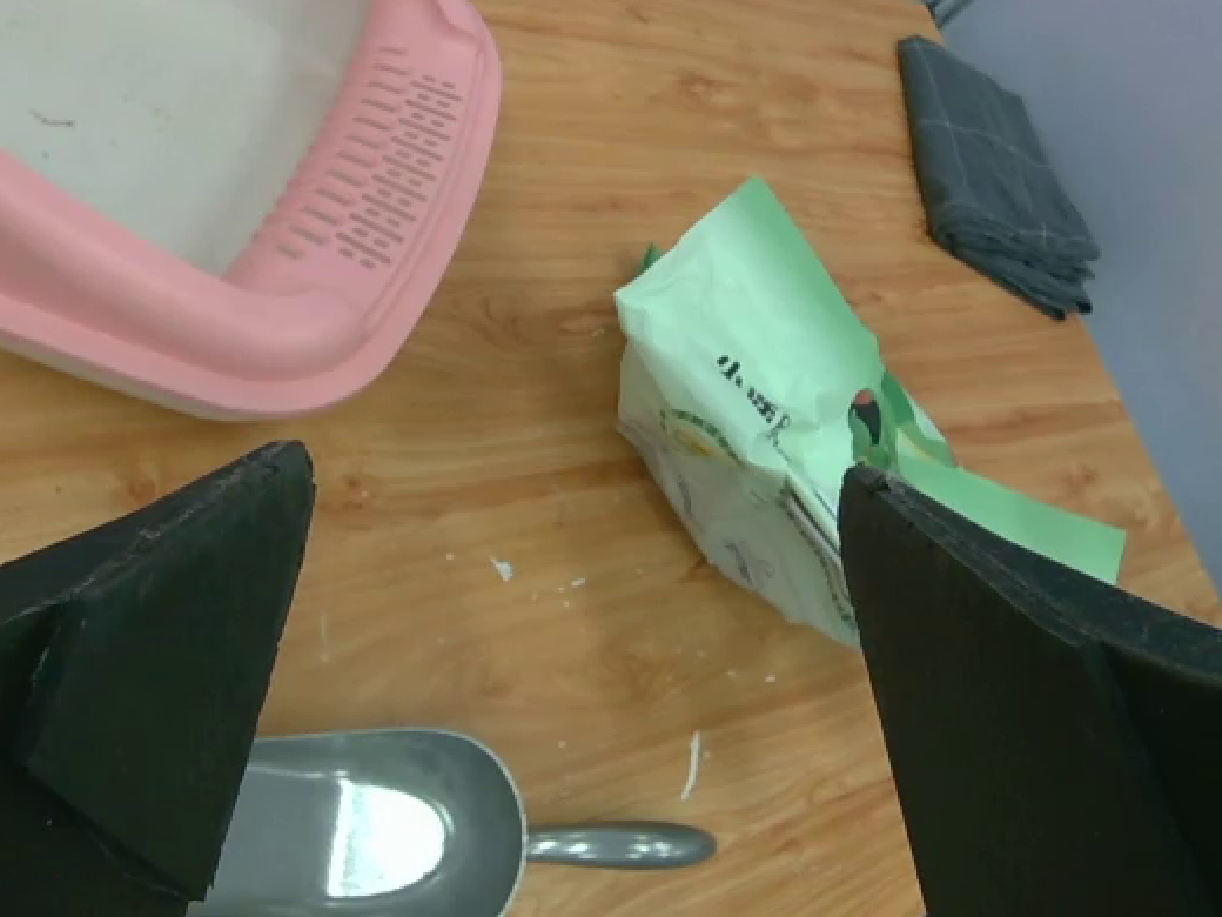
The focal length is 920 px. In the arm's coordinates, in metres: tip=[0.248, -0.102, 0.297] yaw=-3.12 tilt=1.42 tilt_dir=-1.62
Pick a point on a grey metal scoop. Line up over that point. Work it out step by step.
Grey metal scoop: at (395, 821)
Going straight down, the gripper lands at: (253, 720)
Offset right in the image ≈ 0.062 m
Offset up in the image ≈ -0.034 m
Image right, in the arm's axes = (cos(yaw), sin(yaw)) = (cos(-3.12), sin(-3.12)) = (-1.000, -0.022)
Image up, in the arm's axes = (-sin(yaw), cos(yaw)) = (0.022, -1.000)
Move = offset right × image right + offset up × image up = 0.062 × (-1.000, -0.022) + (-0.034) × (0.022, -1.000) = (-0.063, 0.033) m
Target = tip + move = (0.248, -0.102) + (-0.063, 0.033) = (0.185, -0.069) m
Length of the move = √((-0.063)² + 0.033²) = 0.071 m
Already lined up (within 0.02 m)? 0.071 ≥ 0.02, so no
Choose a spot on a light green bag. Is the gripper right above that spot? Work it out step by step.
Light green bag: at (760, 389)
Going straight down, the gripper lands at: (253, 720)
Offset right in the image ≈ 0.155 m
Offset up in the image ≈ 0.126 m
Image right, in the arm's axes = (cos(yaw), sin(yaw)) = (cos(-3.12), sin(-3.12)) = (-1.000, -0.022)
Image up, in the arm's axes = (-sin(yaw), cos(yaw)) = (0.022, -1.000)
Move = offset right × image right + offset up × image up = 0.155 × (-1.000, -0.022) + 0.126 × (0.022, -1.000) = (-0.152, -0.129) m
Target = tip + move = (0.248, -0.102) + (-0.152, -0.129) = (0.096, -0.231) m
Length of the move = √((-0.152)² + (-0.129)²) = 0.199 m
Lined up (within 0.02 m)? 0.199 ≥ 0.02, so no
